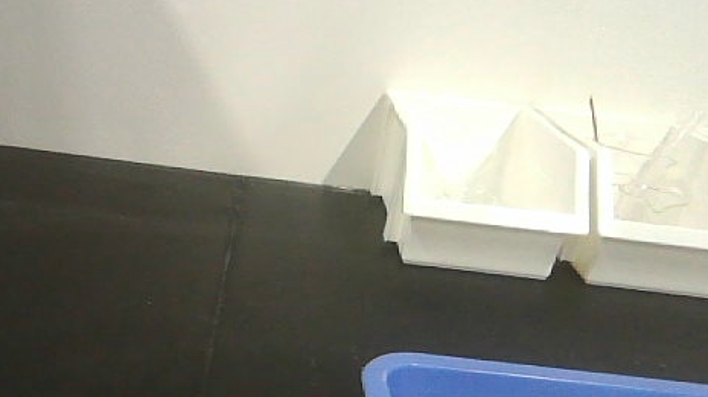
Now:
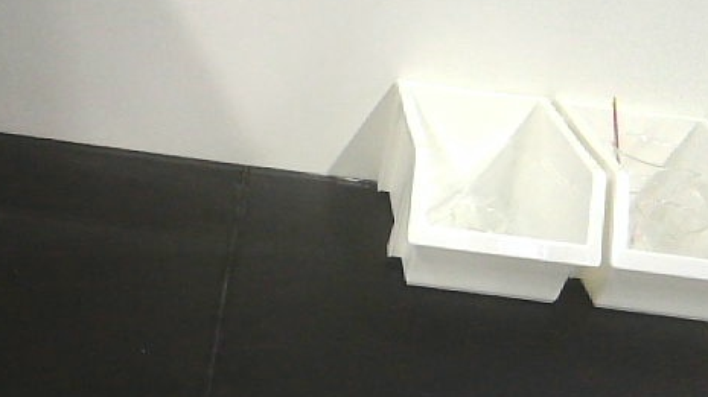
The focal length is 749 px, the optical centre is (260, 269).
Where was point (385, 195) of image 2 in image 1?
[379, 198]
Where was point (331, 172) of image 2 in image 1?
[325, 182]
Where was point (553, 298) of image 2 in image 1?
[545, 275]
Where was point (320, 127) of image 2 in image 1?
[315, 138]
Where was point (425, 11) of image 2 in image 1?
[411, 25]
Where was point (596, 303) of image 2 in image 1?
[586, 280]
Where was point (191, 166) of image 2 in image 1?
[191, 174]
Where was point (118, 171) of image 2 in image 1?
[120, 176]
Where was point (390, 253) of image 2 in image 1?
[386, 238]
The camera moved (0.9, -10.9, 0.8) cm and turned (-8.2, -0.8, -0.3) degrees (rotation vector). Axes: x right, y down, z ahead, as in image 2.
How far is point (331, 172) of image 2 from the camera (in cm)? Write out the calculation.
Match in image 1: (325, 182)
Lens distortion: small
Without the rotation = (325, 182) rotated by (8.2, 0.8, 0.3) degrees = (338, 71)
Parallax in y = 71 - 172 = -101 px
Pixels from centre = 71 - 269 = -198 px
Depth = (focal length × move down - pixels from centre × move ahead) / parallax = (749 × (-10.9) - (-198) × 0.8) / (-101) = (-8164.1 - (-158.4)) / (-101) = -8005.7 / (-101) = 79.3 cm
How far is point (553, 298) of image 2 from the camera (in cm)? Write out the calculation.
Match in image 1: (545, 275)
Lens distortion: small
Without the rotation = (545, 275) rotated by (8.2, 0.8, 0.3) degrees = (560, 168)
Parallax in y = 168 - 298 = -130 px
Pixels from centre = 168 - 269 = -101 px
Depth = (focal length × move down - pixels from centre × move ahead) / parallax = (749 × (-10.9) - (-101) × 0.8) / (-130) = (-8164.1 - (-80.8)) / (-130) = -8083.3 / (-130) = 62.2 cm
